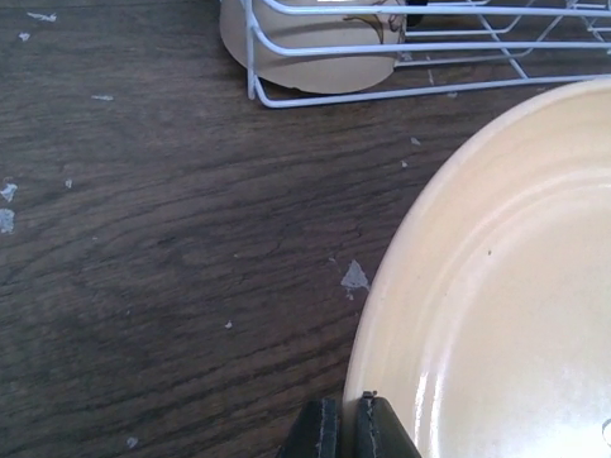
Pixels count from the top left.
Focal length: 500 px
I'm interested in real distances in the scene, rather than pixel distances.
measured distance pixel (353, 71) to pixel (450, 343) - 20 centimeters.
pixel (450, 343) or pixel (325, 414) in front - Pixel (325, 414).
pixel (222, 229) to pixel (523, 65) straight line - 29 centimeters.
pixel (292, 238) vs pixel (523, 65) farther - Pixel (523, 65).
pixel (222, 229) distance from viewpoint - 25 centimeters.
